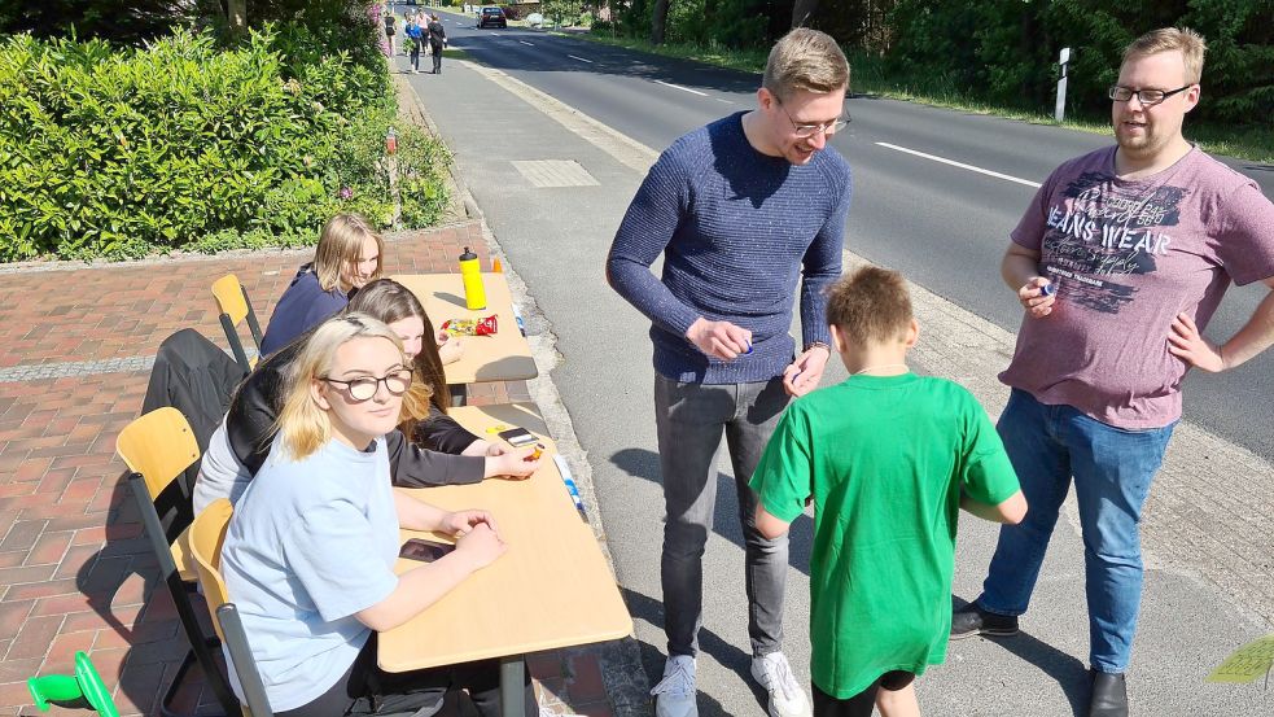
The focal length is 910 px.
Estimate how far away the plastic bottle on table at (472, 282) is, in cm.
452.3
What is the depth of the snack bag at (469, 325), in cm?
427.3
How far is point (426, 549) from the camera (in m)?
2.541
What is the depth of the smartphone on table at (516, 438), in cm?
318.4
